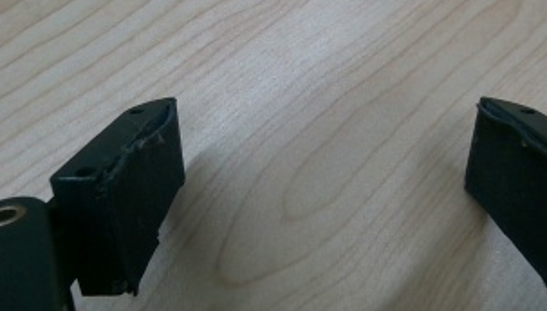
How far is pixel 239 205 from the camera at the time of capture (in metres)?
0.101

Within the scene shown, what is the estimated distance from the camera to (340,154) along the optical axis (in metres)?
0.105

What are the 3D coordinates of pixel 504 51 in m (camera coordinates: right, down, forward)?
(0.071, -0.032, 0.114)

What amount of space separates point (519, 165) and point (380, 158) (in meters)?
0.036

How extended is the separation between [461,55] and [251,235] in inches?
3.21

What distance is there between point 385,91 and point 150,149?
0.222ft

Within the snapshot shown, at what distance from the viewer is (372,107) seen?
109 millimetres

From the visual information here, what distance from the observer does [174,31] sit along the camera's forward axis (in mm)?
123

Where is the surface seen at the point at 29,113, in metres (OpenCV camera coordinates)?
(-0.069, -0.012, 0.115)

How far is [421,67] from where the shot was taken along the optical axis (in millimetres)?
113

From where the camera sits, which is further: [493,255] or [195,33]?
[195,33]

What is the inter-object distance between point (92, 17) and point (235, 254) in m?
0.089

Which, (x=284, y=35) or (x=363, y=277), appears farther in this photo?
(x=284, y=35)

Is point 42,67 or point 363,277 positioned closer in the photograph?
point 363,277

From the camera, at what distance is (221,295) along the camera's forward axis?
0.094 meters

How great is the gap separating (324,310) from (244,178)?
0.037 metres

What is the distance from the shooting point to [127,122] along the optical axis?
8.0cm

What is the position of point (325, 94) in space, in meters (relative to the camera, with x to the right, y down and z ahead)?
(0.015, -0.017, 0.112)

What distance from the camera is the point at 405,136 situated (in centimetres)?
10.6

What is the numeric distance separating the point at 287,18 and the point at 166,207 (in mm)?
71

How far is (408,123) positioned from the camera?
0.107 m
